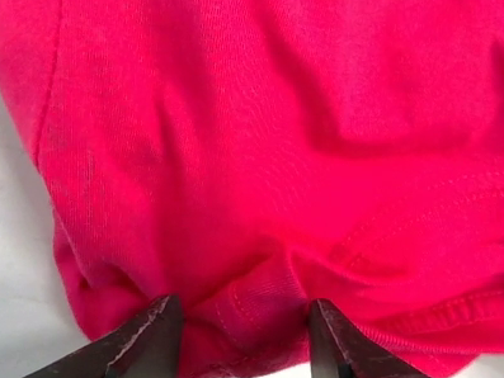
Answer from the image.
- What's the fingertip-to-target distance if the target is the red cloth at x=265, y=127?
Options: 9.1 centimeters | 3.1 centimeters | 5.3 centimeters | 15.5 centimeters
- 5.3 centimeters
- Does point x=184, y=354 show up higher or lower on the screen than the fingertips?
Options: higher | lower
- lower
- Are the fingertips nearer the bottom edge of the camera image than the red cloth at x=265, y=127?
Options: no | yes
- yes
